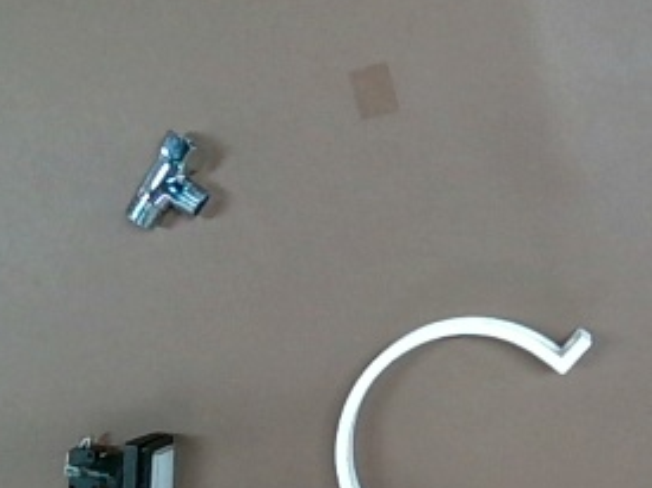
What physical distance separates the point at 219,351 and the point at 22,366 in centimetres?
12.3

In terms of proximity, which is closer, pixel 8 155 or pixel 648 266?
pixel 648 266

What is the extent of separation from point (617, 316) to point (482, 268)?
0.283 feet

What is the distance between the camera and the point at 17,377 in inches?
23.25

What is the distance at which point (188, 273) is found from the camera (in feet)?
1.88

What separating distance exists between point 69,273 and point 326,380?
168mm

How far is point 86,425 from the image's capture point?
585mm

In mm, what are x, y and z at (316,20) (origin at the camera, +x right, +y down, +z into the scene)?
(-4, -130, 557)

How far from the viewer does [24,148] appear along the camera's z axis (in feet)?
1.92

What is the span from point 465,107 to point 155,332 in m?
0.23

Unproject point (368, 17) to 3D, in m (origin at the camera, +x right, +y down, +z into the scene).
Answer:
(0.026, -0.132, 0.553)

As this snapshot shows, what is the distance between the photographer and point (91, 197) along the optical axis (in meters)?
0.58

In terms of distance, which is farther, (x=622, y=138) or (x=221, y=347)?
(x=221, y=347)

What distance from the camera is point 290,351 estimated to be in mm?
565

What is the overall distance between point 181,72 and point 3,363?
0.687 feet

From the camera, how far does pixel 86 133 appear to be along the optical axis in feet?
1.90

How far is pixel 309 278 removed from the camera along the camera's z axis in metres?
0.56

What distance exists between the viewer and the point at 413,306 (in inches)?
21.75

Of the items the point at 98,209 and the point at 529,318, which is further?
the point at 98,209

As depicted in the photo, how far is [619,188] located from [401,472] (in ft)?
0.71

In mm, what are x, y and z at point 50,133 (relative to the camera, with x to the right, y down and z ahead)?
(-162, -64, 583)
